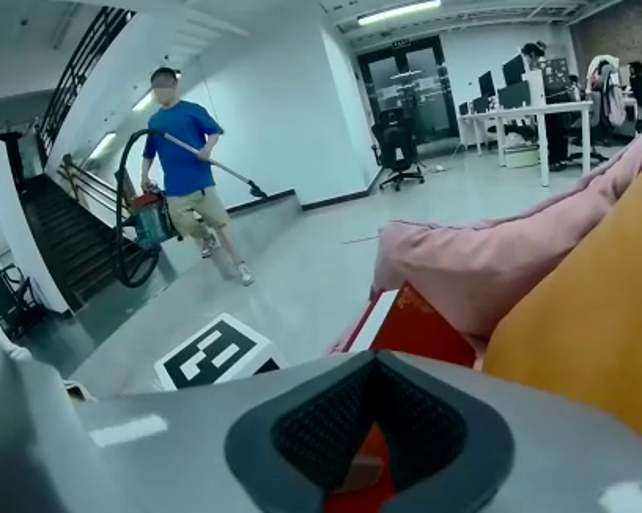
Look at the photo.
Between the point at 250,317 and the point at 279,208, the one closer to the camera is the point at 250,317.
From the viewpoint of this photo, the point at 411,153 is 2.60 m away.
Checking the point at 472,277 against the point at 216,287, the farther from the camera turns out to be the point at 216,287.
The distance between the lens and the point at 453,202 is 1.96 m.
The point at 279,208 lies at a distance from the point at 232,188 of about 1.33 m.
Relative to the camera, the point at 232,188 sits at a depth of 3.87 m.
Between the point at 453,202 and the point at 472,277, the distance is 2.05 m.
